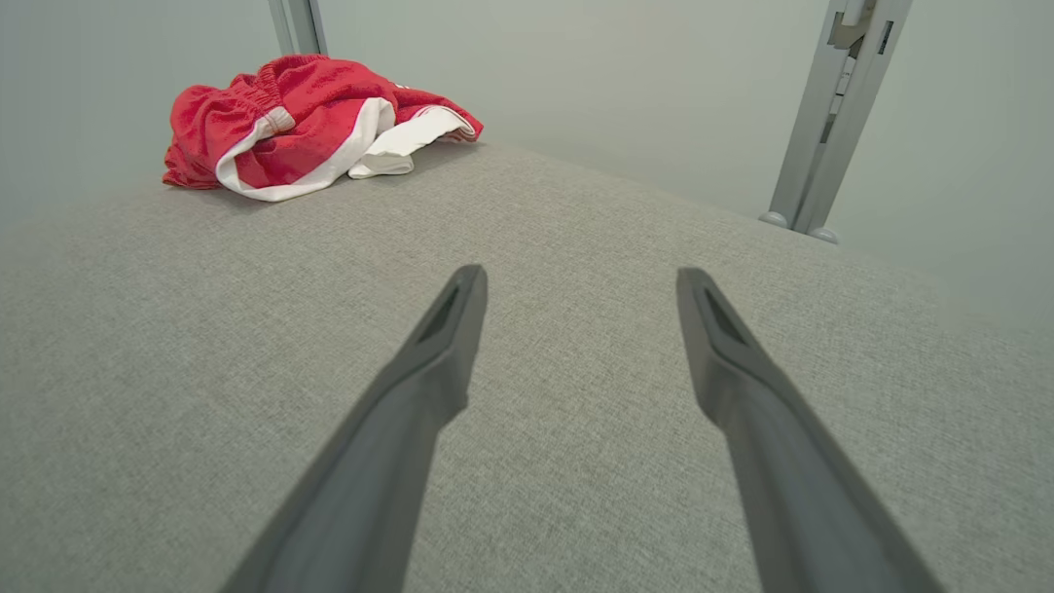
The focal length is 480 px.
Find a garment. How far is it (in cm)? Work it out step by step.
Position in the image: (293, 125)
Endpoints: (166, 155), (434, 94)
Span in pixels = √((434 - 166)² + (155 - 94)²) = 275 px
True span ≈ 24.0 cm
Depth = focal length · true span / span in pixels = 480 · 24.0 / 275 = 41.9 cm
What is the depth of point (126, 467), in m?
0.20
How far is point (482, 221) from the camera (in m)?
0.36
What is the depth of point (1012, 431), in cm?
21.9
